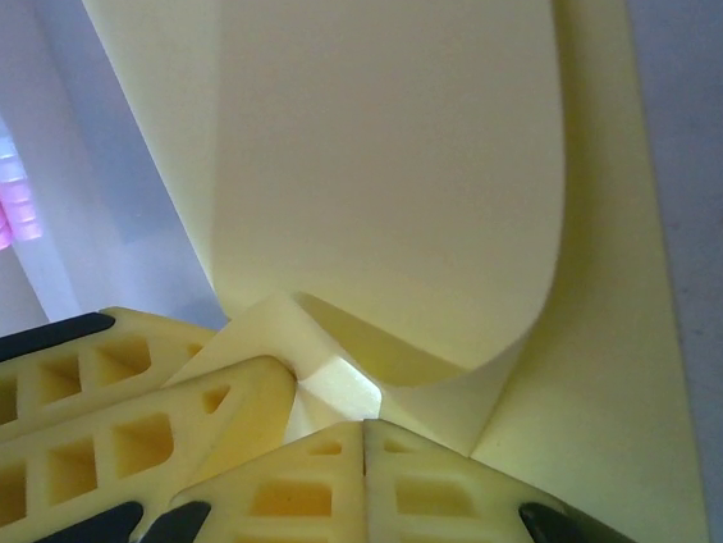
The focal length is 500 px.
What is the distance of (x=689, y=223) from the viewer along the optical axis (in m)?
0.04

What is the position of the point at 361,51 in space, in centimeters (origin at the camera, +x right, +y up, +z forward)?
(0.0, 2.5, 5.7)

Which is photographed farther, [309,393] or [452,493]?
[309,393]

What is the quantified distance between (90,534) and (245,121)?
7.0 cm

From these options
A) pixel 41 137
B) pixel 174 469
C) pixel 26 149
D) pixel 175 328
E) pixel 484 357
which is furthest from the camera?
pixel 26 149

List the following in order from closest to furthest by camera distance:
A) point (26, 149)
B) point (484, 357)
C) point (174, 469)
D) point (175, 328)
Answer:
point (484, 357) < point (174, 469) < point (175, 328) < point (26, 149)

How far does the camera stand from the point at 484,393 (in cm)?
6.5

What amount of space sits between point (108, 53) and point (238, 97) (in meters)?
0.06

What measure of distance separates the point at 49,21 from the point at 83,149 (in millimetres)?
41

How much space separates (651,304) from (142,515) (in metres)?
0.08

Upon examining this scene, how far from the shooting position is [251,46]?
0.07 m

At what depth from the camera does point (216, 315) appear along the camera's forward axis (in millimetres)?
134

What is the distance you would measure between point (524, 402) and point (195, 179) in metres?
0.08

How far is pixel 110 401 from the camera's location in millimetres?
95

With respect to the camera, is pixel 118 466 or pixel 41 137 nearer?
pixel 118 466

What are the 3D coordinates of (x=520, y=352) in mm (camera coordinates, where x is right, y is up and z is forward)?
(18, -9, 58)

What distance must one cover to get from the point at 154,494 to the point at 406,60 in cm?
7.6

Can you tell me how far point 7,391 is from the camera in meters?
0.10

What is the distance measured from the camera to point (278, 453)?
77 mm

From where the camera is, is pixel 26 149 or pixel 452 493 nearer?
pixel 452 493

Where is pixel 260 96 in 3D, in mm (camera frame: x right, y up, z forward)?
(-15, 26, 76)

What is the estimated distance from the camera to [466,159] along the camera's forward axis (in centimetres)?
5.3

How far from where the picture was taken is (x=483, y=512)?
0.06 m
